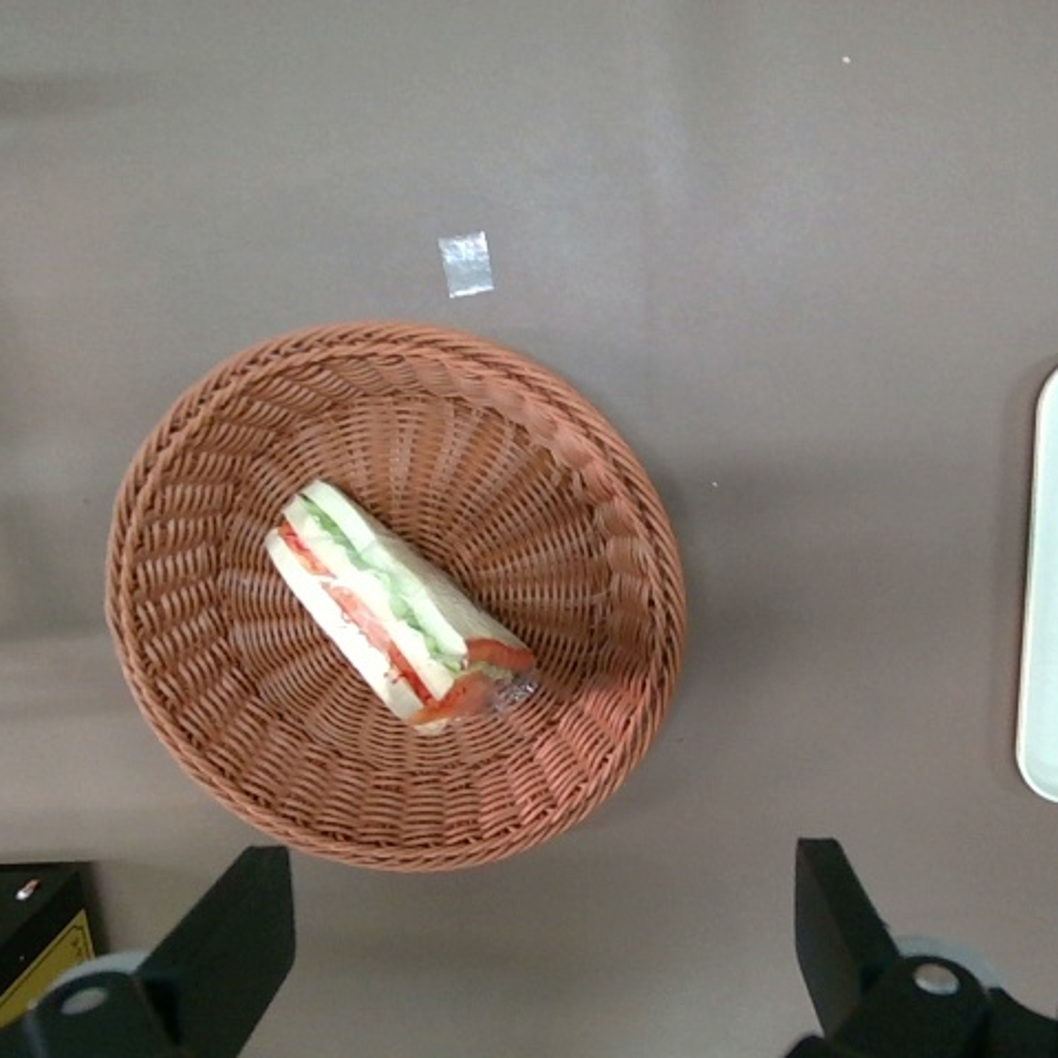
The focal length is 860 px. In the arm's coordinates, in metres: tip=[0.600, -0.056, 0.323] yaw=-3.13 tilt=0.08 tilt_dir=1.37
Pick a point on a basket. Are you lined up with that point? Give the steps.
Basket: pixel (221, 726)
Going straight down, the gripper lands at: (584, 502)
Offset right in the image ≈ -0.203 m
Offset up in the image ≈ -0.121 m
Image right, in the arm's axes = (cos(yaw), sin(yaw)) = (cos(-3.13), sin(-3.13)) = (-1.000, -0.012)
Image up, in the arm's axes = (-sin(yaw), cos(yaw)) = (0.012, -1.000)
Move = offset right × image right + offset up × image up = -0.203 × (-1.000, -0.012) + (-0.121) × (0.012, -1.000) = (0.202, 0.123) m
Target = tip + move = (0.600, -0.056) + (0.202, 0.123) = (0.802, 0.067) m
Distance to move = √(0.202² + 0.123²) = 0.237 m
Lined up (within 0.02 m)? 0.237 ≥ 0.02, so no
